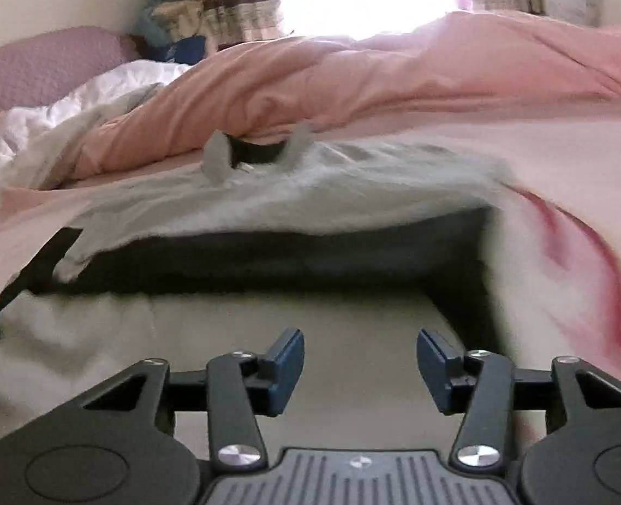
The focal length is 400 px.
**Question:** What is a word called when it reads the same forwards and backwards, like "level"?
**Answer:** It is called a palindrome.

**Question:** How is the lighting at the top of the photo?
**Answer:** A very bright, washed-out patch of light shines in the background at the top.

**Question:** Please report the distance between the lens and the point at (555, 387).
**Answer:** 7.5 centimetres

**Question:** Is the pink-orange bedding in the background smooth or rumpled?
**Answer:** Rumpled and bunched up

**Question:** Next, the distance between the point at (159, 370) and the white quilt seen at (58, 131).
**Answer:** 103.8 centimetres

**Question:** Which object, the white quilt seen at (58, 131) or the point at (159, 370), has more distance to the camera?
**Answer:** the white quilt seen at (58, 131)

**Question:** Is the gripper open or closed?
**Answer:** The gripper is open, with a wide gap between its two fingers.

